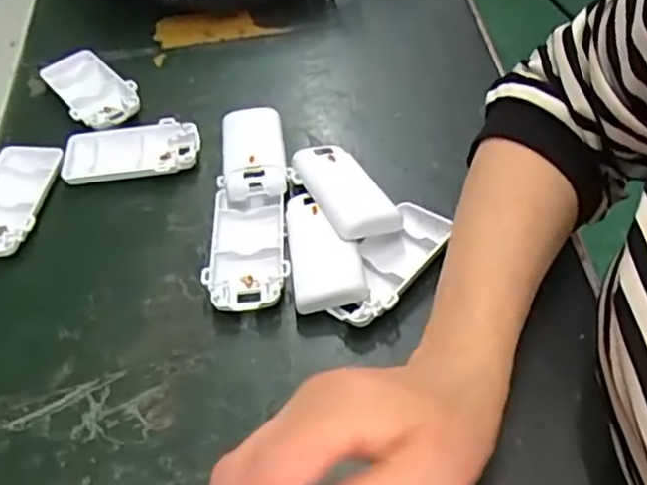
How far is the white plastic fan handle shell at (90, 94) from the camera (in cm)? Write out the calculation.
Edges: (68, 56), (122, 123)
Real span ~ 6.8 cm
Span in the image = sqrt((122 - 68)**2 + (123 - 56)**2) = 86 px
Focal length ~ 680 px
Distance from the camera = focal length * real span / span in the image = 680 * 6.8 / 86 = 53.8 cm
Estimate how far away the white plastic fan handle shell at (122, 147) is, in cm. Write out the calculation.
Edges: (63, 161), (201, 142)
Real span ~ 9.9 cm
Span in the image = sqrt((201 - 63)**2 + (161 - 142)**2) = 139 px
Distance from the camera = focal length * real span / span in the image = 680 * 9.9 / 139 = 48.4 cm
